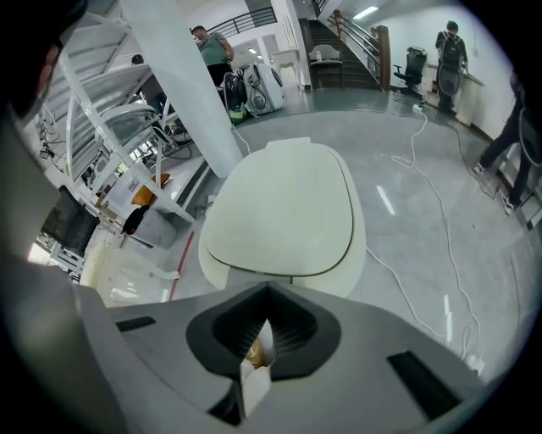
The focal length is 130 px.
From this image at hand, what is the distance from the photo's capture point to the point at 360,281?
1.260 ft

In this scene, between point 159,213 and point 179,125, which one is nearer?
point 159,213

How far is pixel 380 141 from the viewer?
66.5 centimetres

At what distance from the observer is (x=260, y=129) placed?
760 millimetres

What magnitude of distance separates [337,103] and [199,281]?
1436mm

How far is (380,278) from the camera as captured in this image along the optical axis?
364 mm

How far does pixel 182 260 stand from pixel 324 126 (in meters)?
1.19

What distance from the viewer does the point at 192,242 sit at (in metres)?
0.67

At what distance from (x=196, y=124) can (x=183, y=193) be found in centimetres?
44.0

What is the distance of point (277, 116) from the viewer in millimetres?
716

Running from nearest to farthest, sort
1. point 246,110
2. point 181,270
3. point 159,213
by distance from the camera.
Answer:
point 181,270
point 159,213
point 246,110

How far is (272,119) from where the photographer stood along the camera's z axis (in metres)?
0.71

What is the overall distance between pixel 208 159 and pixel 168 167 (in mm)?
617

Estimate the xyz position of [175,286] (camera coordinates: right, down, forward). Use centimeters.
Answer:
(-51.2, 37.8, 54.5)

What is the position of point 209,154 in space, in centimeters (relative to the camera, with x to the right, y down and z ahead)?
(-41.6, -41.8, 77.5)

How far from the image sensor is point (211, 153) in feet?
2.52

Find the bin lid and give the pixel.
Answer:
[284,203]

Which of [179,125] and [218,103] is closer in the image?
[218,103]
